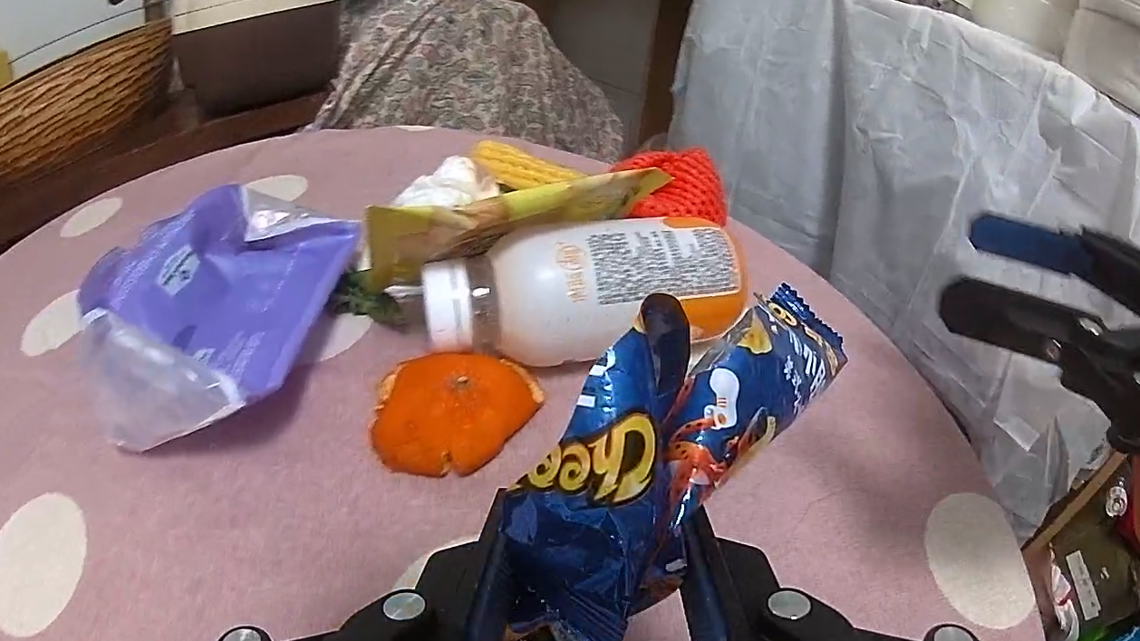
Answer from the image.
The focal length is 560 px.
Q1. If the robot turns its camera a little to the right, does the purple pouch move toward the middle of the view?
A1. no

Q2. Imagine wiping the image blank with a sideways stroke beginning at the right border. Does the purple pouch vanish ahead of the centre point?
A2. no

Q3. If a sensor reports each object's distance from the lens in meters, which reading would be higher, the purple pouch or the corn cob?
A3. the corn cob

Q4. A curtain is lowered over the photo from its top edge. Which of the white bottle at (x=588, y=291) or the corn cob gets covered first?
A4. the corn cob

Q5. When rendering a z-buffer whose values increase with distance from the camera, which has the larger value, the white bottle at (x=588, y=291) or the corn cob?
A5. the corn cob

